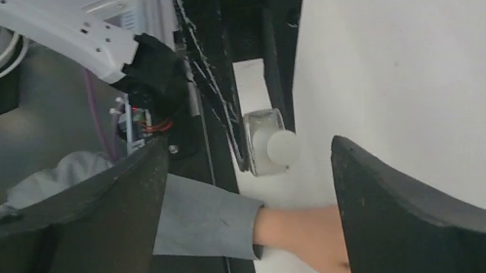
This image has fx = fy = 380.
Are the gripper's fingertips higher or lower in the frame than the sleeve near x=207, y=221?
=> Higher
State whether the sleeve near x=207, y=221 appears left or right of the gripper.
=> Left
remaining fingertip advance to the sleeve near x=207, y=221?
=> 0.103 m
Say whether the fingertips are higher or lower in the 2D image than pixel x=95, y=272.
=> Higher
